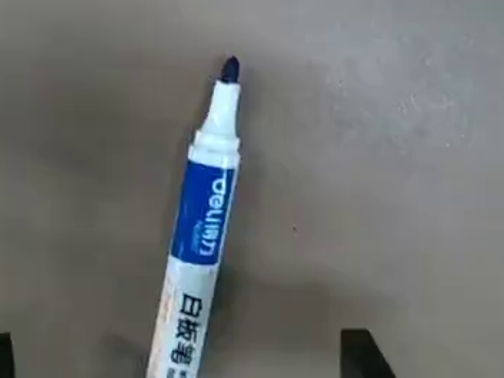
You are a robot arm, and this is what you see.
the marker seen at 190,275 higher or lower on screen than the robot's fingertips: higher
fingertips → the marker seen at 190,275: 1.7 centimeters
